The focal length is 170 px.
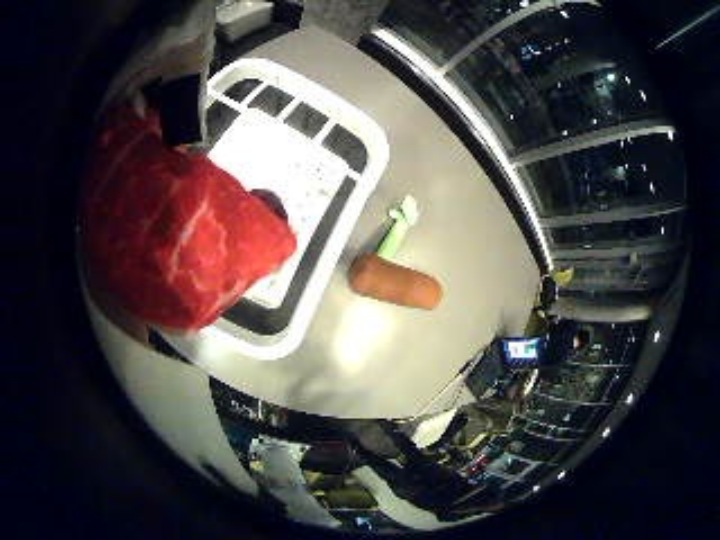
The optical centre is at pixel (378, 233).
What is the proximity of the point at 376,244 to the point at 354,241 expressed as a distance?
0.051 m

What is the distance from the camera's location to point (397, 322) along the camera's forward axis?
375 millimetres

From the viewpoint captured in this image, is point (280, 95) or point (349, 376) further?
point (349, 376)

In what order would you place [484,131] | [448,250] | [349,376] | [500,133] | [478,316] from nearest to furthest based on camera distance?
[349,376] → [448,250] → [478,316] → [484,131] → [500,133]

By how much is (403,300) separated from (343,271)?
13.2 cm

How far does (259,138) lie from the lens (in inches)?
9.39

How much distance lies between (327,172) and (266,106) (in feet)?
0.576

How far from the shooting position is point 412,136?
42.9 cm

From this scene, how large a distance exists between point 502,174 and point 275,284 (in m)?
1.903

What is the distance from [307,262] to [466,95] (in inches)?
77.81

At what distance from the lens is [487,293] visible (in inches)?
22.02

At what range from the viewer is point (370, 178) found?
0.759 feet

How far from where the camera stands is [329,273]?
0.199 m

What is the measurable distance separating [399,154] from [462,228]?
0.967ft

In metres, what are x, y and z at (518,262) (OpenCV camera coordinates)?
(0.700, 0.189, 0.712)

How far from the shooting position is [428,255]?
0.430 m

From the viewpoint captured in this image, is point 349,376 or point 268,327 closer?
point 268,327

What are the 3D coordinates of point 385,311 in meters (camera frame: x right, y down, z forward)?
(0.007, 0.199, 0.364)

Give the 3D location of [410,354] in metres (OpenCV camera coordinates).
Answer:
(0.075, 0.351, 0.386)

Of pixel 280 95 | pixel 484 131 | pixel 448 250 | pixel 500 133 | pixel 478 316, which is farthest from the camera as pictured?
pixel 500 133

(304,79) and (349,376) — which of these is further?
(349,376)

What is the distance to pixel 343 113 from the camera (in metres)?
0.218

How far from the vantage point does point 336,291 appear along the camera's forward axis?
0.318m
